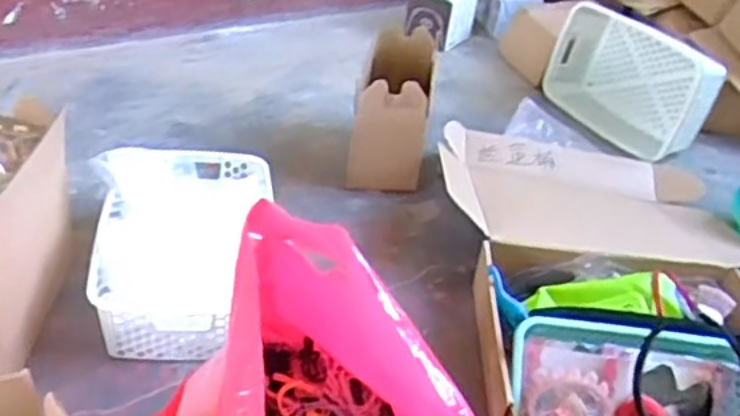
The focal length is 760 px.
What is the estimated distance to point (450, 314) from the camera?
98.6 cm

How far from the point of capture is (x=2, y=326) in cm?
73.8

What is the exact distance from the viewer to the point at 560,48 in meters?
1.511

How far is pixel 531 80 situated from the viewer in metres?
1.555

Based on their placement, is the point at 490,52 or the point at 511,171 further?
the point at 490,52

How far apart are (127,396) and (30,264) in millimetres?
173

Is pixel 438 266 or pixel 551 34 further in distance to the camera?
pixel 551 34

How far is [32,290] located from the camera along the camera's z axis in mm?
811

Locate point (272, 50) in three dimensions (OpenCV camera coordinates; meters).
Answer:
(-0.196, -0.319, 1.528)

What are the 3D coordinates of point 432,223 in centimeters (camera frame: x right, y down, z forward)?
(9.5, 2.3, 115.6)

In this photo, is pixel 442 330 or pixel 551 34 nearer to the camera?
pixel 442 330

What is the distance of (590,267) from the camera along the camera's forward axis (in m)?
0.972

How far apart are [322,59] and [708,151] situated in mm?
753

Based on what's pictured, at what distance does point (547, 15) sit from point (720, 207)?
53.3cm

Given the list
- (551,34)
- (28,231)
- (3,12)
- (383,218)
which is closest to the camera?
(28,231)

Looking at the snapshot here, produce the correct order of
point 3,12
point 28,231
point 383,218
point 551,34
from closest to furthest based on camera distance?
point 28,231, point 383,218, point 3,12, point 551,34

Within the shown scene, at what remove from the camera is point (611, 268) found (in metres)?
0.974

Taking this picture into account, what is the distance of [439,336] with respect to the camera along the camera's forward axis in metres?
0.982

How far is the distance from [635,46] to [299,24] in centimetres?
70.8

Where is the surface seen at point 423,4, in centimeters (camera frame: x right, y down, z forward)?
(11.5, -43.8, 163.6)

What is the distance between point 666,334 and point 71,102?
998 millimetres

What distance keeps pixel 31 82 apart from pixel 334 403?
3.001 feet

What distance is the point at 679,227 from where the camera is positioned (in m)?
1.196
